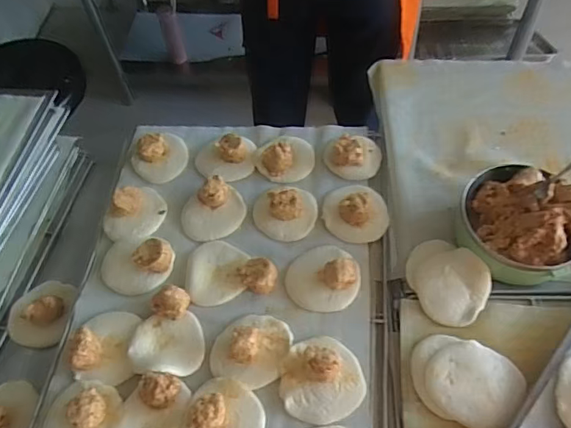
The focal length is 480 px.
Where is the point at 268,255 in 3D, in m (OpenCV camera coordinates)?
(-0.023, 0.054, 0.636)

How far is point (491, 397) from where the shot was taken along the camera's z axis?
50.6 cm

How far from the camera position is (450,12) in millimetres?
1722

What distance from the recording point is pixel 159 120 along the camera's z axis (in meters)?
2.01

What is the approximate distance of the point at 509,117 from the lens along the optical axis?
73.4 cm

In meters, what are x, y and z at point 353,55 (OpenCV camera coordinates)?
(0.164, -0.382, 1.168)

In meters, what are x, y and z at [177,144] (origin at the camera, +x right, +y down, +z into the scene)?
(-0.166, -0.107, 0.748)

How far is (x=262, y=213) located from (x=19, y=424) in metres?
0.40

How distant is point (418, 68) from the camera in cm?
78.6

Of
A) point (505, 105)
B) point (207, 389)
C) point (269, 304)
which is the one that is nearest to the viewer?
point (207, 389)

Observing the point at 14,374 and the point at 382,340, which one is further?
the point at 14,374

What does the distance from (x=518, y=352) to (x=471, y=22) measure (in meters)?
1.49

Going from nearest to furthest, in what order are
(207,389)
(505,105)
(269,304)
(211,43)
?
(207,389) < (269,304) < (505,105) < (211,43)

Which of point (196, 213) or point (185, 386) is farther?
point (196, 213)

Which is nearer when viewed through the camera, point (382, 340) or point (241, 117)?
point (382, 340)

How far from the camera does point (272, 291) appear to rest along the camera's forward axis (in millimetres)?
608

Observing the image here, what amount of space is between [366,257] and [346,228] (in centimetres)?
4.7

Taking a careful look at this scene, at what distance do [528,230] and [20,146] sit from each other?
68.6 cm

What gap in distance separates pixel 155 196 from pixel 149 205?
0.02 m

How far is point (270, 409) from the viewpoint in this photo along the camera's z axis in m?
0.54

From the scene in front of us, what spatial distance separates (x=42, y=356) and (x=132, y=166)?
0.29 metres

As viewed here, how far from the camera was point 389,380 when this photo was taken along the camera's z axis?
0.55 m

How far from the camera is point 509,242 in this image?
22.29 inches
